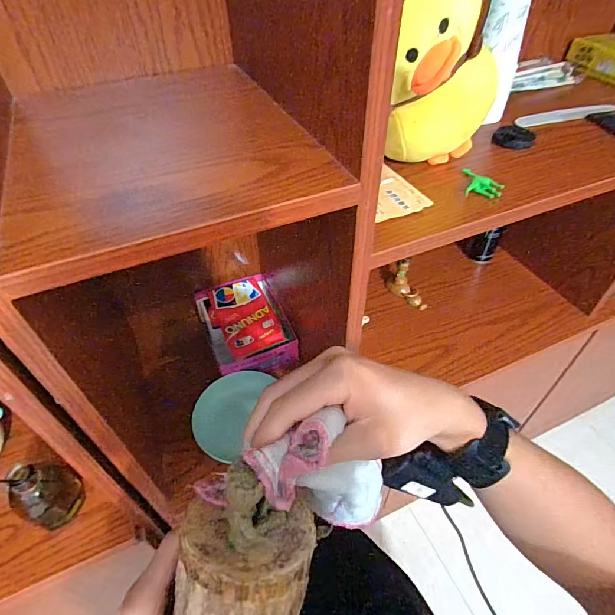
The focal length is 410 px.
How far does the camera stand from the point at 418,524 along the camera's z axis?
0.97 m

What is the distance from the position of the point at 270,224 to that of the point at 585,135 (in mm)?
458

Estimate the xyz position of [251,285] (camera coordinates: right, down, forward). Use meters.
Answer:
(-0.099, -0.039, 0.715)

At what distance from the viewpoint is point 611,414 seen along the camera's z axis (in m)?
1.24

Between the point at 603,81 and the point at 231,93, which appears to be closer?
the point at 231,93

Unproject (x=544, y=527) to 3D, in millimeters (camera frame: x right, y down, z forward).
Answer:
(160, 149, 275)

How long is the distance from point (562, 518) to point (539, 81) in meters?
0.64

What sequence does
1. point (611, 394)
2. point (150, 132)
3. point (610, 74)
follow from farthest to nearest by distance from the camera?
point (611, 394) → point (610, 74) → point (150, 132)

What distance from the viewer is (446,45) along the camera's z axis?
0.33 m

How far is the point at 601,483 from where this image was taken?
4.083 ft

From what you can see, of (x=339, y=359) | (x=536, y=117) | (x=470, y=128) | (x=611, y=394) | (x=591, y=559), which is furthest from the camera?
(x=611, y=394)

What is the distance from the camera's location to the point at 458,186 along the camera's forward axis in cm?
44.1

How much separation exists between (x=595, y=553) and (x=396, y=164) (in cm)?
39.6

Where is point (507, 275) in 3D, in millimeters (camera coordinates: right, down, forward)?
(411, -65, 835)

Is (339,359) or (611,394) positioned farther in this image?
(611,394)

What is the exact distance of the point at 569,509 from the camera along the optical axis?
27.0 centimetres

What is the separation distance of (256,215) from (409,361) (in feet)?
1.58

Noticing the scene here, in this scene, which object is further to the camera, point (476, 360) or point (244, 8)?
point (476, 360)

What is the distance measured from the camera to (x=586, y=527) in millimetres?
269

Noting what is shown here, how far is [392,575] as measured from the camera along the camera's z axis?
1.846ft

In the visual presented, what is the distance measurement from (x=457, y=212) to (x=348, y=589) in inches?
19.16

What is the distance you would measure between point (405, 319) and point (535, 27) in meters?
0.53

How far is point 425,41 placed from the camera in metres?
0.33
